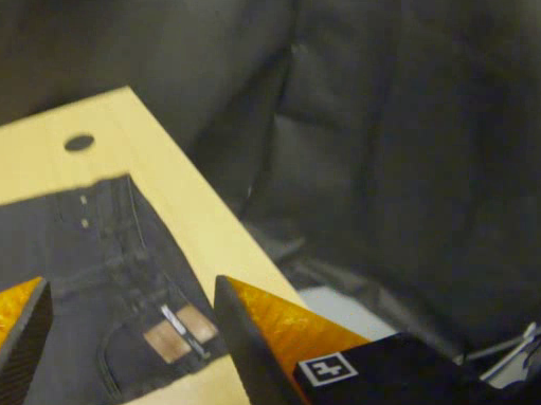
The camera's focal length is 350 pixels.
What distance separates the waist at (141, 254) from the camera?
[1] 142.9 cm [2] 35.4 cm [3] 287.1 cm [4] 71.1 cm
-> 2
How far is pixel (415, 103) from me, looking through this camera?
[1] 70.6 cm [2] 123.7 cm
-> 1
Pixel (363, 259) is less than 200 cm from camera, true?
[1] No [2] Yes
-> 2
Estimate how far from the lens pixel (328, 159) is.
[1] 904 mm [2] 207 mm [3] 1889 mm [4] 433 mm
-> 1
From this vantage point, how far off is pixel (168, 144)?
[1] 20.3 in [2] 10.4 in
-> 1
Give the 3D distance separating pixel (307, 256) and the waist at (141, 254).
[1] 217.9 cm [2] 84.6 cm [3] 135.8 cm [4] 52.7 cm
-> 2
